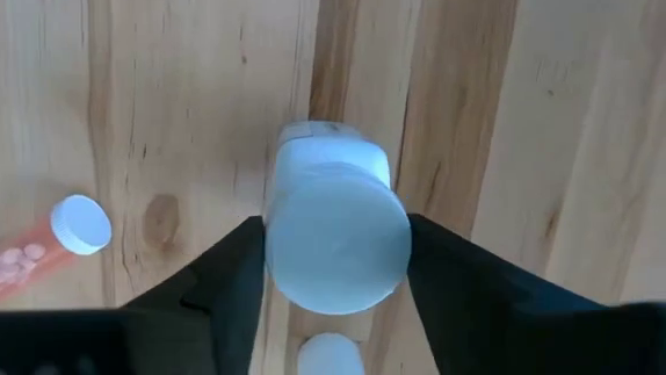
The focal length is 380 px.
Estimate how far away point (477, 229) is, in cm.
19.0
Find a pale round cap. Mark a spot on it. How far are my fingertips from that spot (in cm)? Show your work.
Where the fingertips would meet: at (339, 231), depth ~ 10.9 cm
Pale round cap: at (337, 225), depth ~ 9.4 cm
Ahead = object depth - fingertip depth = 9.4 - 10.9 = -1.5 cm
Right of the fingertips ~ -0.2 cm
Down from the fingertips ~ -0.4 cm
Total distance = sqrt(ahead**2 + right**2 + down**2) = sqrt((-1.5)**2 + (-0.2)**2 + (-0.4)**2) = 1.6 cm
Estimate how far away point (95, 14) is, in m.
0.159
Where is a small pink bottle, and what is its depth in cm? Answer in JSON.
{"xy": [71, 233], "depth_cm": 15.2}
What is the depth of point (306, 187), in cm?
9.3
